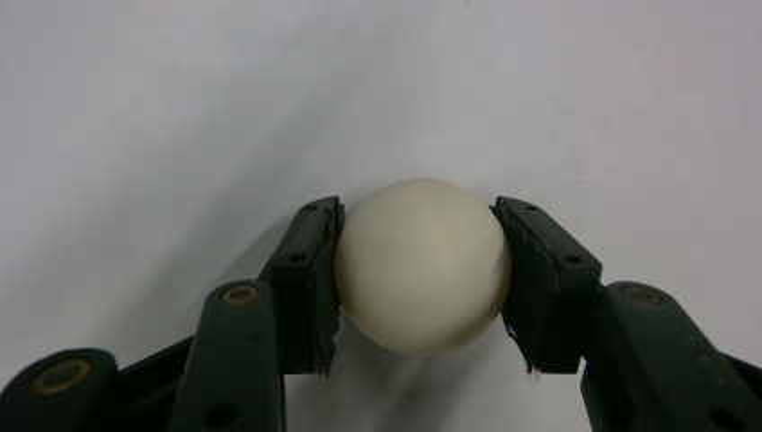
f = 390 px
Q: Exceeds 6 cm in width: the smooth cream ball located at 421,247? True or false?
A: False.
